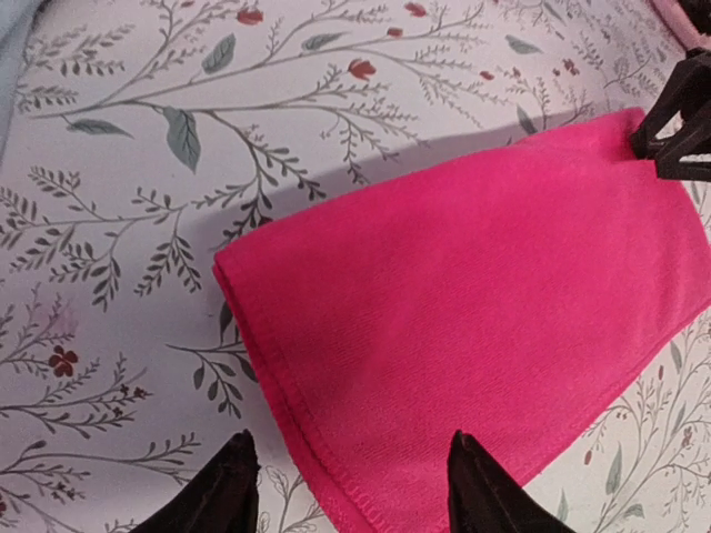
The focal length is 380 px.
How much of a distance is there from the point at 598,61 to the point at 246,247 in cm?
31.3

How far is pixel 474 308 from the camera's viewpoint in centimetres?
15.2

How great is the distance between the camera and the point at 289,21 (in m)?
0.185

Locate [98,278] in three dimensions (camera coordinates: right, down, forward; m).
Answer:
(-0.107, 0.007, 0.136)

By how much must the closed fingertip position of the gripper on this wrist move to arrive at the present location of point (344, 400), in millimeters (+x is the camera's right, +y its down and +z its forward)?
(-3, -1, 39)

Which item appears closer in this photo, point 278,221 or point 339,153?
point 278,221

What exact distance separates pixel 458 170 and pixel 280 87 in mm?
96

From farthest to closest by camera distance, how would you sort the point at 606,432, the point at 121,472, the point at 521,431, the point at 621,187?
the point at 621,187 → the point at 606,432 → the point at 521,431 → the point at 121,472

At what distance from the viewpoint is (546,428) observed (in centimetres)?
14.5

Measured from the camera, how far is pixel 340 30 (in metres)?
0.190

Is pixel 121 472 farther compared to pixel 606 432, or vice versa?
pixel 606 432

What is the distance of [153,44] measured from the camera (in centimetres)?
16.6

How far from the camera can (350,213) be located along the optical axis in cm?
14.8

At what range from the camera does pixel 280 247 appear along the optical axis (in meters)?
0.140

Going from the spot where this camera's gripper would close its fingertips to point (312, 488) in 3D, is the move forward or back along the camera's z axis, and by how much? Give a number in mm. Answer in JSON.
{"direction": "forward", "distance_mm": 29}

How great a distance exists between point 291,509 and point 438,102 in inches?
8.17

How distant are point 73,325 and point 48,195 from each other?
6.4cm

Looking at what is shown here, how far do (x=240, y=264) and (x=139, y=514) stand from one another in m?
0.115

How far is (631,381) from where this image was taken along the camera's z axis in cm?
16.4

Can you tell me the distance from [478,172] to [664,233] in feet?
0.501

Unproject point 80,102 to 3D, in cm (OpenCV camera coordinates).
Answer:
(-14.1, -8.3, 15.0)

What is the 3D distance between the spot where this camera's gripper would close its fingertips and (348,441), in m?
0.038

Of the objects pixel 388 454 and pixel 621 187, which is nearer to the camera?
pixel 388 454

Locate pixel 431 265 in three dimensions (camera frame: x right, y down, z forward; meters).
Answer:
(0.032, 0.002, 0.151)

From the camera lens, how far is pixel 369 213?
0.150 metres

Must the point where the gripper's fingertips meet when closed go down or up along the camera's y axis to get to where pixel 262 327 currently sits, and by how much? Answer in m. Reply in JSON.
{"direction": "up", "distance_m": 0.028}

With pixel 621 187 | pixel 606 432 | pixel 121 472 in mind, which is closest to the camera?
pixel 121 472
